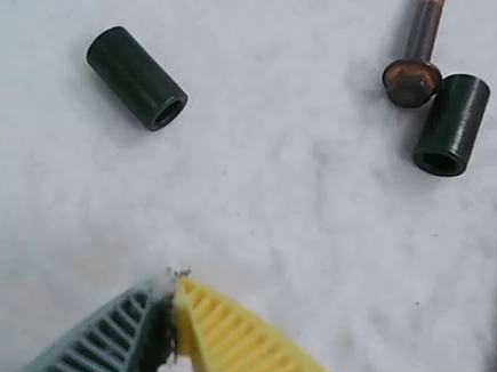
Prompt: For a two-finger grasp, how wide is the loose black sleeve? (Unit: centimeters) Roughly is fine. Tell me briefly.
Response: Just about 2 cm.

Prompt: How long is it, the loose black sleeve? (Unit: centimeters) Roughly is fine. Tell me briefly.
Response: 4 cm.

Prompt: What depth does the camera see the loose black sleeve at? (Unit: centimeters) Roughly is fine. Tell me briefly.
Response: It's 17 cm away.

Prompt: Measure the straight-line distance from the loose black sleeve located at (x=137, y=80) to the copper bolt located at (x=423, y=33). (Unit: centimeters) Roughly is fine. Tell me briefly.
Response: They're about 11 cm apart.

